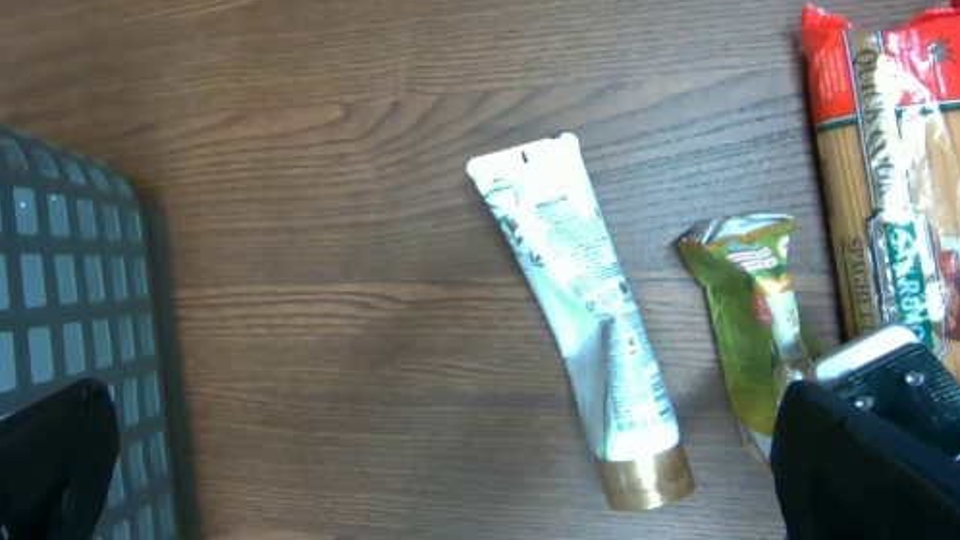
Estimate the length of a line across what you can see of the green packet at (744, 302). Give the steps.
Real span ≈ 13.4 cm
Edges: (735, 216), (762, 456)
Span in pixels = √((762 - 735)² + (456 - 216)²) = 242 px
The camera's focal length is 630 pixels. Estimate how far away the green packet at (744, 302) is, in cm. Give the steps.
Depth = focal length · real span / span in pixels = 630 · 13.4 / 242 = 34.9 cm
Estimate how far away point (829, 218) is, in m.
0.355
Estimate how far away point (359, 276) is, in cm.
41.9
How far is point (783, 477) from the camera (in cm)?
8.7
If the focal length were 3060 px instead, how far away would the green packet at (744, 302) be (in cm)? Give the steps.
Depth = focal length · real span / span in pixels = 3060 · 13.4 / 242 = 169.4 cm
